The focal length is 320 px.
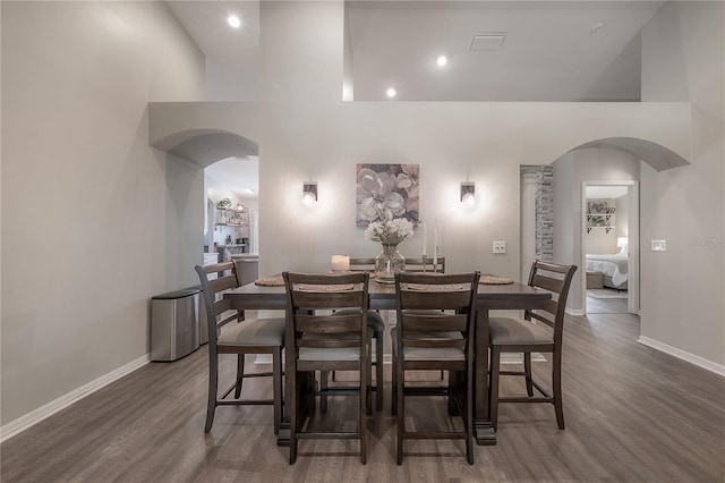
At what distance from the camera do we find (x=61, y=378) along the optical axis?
2266 mm

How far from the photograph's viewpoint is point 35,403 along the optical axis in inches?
81.8

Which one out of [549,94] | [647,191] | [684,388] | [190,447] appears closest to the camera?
[190,447]

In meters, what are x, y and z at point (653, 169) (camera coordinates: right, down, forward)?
(3.25, -0.80, 3.56)

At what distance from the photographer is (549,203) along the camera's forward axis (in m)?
5.60

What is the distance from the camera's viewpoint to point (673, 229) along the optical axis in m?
3.33

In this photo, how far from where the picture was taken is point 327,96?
3203 mm

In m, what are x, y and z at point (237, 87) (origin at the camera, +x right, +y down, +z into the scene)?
(-2.07, -2.54, 5.27)

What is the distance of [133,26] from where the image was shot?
3027 mm

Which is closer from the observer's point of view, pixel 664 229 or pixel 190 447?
pixel 190 447

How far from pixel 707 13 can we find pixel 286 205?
434cm

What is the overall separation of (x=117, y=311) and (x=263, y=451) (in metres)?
1.96

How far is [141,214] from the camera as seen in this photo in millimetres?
3078

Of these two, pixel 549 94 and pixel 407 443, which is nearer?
pixel 407 443

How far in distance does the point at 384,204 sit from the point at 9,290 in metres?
2.74

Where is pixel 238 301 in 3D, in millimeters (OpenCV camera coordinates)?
(-718, 344, 1846)

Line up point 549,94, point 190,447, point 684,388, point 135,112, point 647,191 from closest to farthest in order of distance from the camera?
point 190,447 → point 684,388 → point 135,112 → point 647,191 → point 549,94

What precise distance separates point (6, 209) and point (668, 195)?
5.59m

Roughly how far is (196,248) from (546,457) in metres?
4.05

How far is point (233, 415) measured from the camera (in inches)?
86.7

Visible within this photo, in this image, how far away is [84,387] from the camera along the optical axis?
2.44 meters

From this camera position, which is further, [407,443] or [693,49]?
[693,49]

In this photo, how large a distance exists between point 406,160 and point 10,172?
9.44ft
